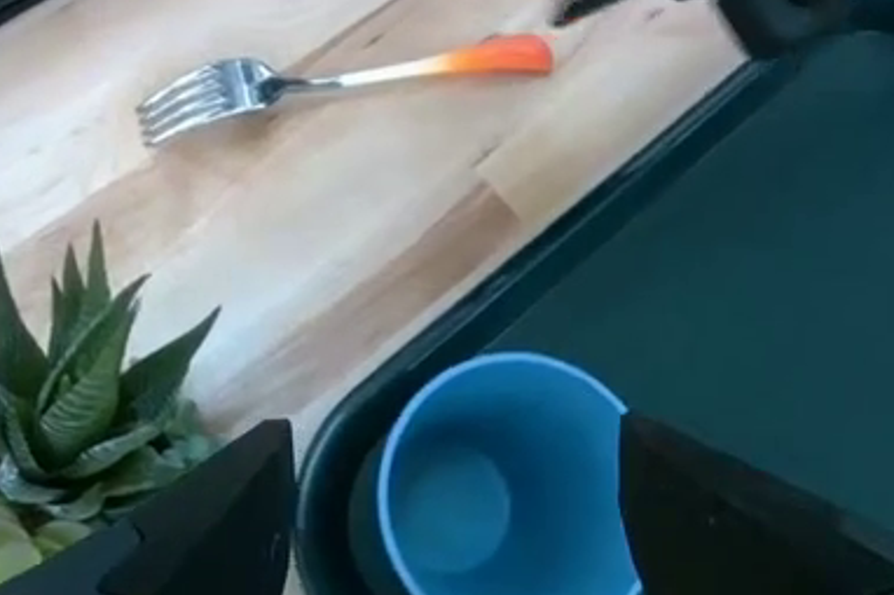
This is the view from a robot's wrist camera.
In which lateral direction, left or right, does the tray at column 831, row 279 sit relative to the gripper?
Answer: Right.
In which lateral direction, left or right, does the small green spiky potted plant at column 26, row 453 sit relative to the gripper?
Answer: Left.
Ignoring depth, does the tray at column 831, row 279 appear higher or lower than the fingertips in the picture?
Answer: Higher.
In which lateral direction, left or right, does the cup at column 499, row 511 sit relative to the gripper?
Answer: Right.
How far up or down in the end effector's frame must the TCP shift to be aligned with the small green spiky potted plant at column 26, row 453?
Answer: Down by 5.2 cm.
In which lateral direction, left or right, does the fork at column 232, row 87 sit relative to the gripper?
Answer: Left.
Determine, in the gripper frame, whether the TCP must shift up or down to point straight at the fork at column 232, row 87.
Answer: Up.
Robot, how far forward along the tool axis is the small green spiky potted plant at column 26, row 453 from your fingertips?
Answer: Approx. 9.0 cm.
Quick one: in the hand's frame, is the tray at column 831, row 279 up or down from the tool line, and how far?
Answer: Down by 5.1 cm.
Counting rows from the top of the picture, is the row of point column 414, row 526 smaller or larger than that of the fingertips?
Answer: Larger.
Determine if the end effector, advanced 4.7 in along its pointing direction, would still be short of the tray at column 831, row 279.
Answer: Yes.
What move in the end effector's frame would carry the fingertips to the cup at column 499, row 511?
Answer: Right by 3.7 cm, then down by 12.6 cm, then forward by 17.2 cm.
